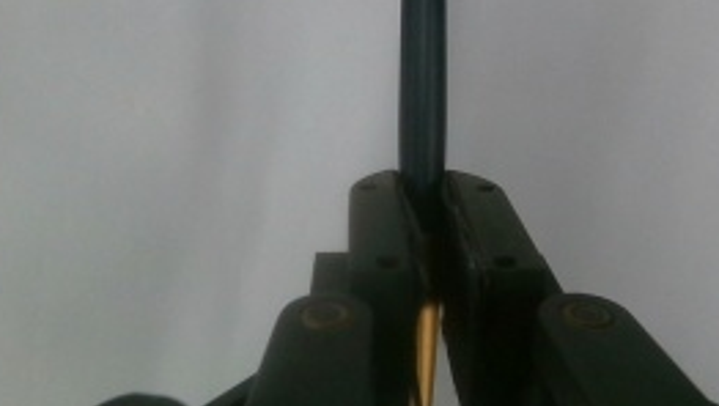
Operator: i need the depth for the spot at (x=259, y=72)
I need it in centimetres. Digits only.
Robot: 16.6
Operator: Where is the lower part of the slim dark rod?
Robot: Between the two black jaws
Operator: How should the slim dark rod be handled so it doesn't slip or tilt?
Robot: Grip it firmly and move slowly
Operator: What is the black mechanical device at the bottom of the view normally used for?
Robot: It is a gripper, used for grasping and moving objects.
